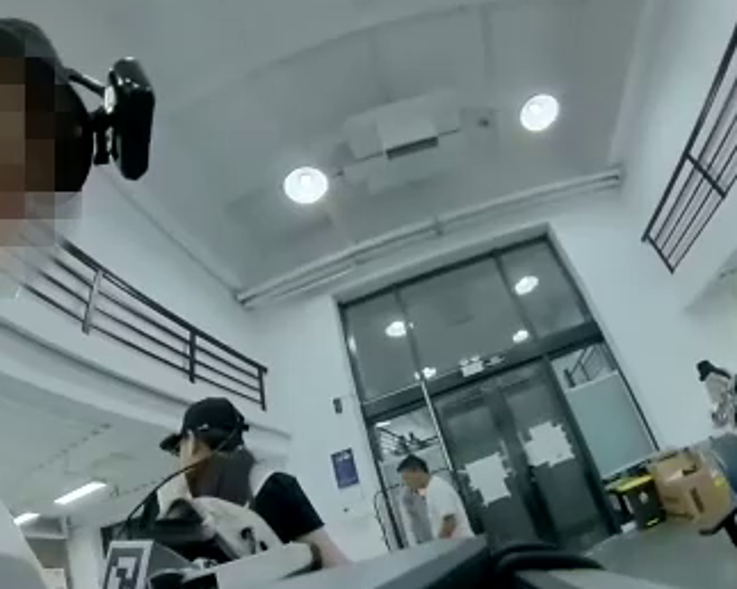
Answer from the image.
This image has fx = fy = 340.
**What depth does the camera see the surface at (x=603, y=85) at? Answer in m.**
Roughly 3.834 metres.

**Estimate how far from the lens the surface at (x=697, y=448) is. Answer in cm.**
The surface at (x=697, y=448) sits about 219.4 centimetres away.

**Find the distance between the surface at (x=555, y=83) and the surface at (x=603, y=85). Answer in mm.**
It comes to 696 millimetres.

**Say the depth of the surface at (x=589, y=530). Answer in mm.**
Somewhere near 2693 millimetres.

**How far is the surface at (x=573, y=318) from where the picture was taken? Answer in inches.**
The surface at (x=573, y=318) sits about 162.6 inches away.

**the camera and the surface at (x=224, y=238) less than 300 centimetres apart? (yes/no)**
No

